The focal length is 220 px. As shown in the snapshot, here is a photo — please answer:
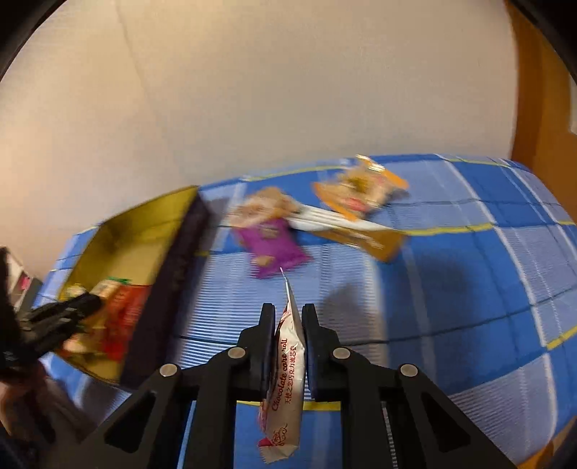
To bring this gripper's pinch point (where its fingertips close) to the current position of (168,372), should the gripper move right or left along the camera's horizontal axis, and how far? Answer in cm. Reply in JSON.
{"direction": "left", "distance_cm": 4.2}

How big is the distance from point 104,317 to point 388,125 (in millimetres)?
527

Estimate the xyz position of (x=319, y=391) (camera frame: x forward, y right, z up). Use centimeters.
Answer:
(6.3, 1.1, -4.7)

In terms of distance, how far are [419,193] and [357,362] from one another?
0.812ft

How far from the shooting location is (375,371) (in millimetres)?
66

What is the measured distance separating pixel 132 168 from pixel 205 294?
410 millimetres

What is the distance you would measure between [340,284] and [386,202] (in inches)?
4.92

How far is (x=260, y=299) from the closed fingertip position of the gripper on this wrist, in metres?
0.074

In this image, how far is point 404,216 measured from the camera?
0.219m

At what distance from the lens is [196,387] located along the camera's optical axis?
6.2 cm

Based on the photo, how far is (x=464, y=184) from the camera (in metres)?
0.225

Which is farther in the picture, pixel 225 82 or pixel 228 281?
pixel 225 82

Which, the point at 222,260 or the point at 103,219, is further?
the point at 103,219

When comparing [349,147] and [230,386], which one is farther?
[349,147]

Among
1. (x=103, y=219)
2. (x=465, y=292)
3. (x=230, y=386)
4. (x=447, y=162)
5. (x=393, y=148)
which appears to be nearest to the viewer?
(x=230, y=386)

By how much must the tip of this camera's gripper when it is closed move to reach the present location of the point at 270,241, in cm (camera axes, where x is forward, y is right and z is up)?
(7.5, -1.5, 4.6)

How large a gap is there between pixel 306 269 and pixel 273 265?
1.21 inches

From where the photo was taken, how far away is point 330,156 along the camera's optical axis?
0.377 m

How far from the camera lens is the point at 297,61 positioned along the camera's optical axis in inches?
9.85

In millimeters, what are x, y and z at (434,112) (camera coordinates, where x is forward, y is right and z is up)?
(273, 268, 254)

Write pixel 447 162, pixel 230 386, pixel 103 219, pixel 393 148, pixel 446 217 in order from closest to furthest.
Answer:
pixel 230 386 → pixel 446 217 → pixel 447 162 → pixel 393 148 → pixel 103 219

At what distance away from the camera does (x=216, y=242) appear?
26.9 cm

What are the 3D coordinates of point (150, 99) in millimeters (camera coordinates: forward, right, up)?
(286, -257, 291)

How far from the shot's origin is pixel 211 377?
0.061 metres

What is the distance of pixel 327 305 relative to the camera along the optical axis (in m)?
0.178

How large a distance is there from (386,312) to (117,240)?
0.489 m

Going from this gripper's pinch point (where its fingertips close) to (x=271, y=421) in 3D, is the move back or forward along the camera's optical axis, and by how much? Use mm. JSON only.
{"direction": "back", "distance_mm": 58}
